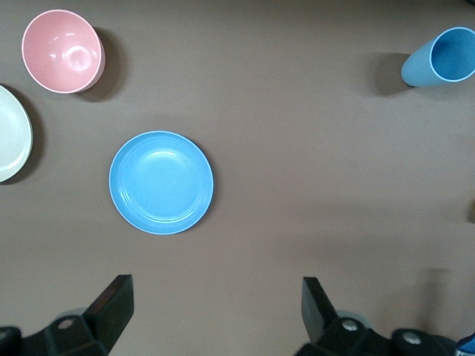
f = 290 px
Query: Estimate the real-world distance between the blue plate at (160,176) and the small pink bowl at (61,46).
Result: 29.5 centimetres
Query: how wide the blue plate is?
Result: 19.8 centimetres
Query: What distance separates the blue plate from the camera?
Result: 55.7 centimetres
